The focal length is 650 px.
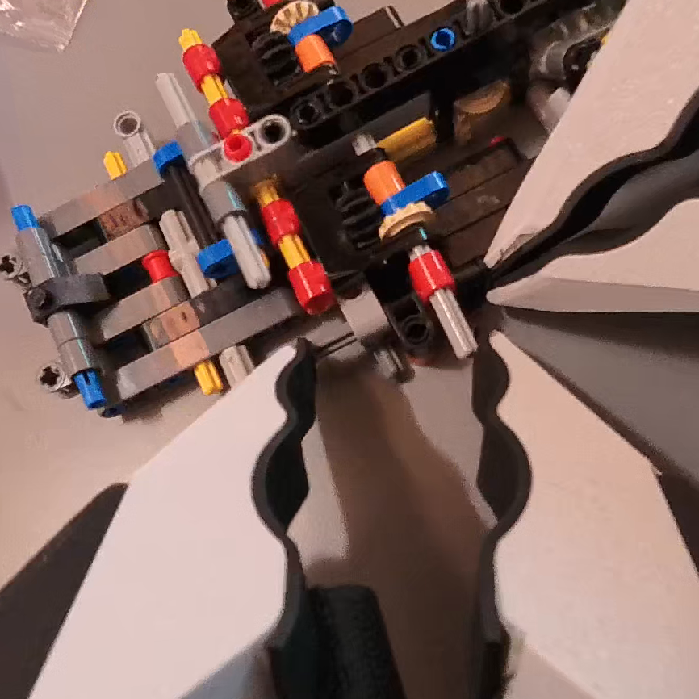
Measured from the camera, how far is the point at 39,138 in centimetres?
20.1

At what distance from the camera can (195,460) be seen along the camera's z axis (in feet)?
0.318

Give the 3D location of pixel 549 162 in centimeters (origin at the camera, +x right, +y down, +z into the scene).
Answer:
(3.8, -3.4, 12.2)

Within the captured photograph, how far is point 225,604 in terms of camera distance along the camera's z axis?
7.3 cm

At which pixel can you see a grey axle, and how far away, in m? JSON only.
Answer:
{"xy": [448, 306], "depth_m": 0.135}

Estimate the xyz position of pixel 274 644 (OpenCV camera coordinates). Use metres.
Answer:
(-0.008, 0.032, 0.068)

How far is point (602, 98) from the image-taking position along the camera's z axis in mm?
112

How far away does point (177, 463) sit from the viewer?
0.097 m

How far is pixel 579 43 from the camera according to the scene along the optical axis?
0.148m

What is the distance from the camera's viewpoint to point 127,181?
0.564ft

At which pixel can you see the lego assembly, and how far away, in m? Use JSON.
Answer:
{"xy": [288, 172], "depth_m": 0.151}

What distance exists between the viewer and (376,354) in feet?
0.504
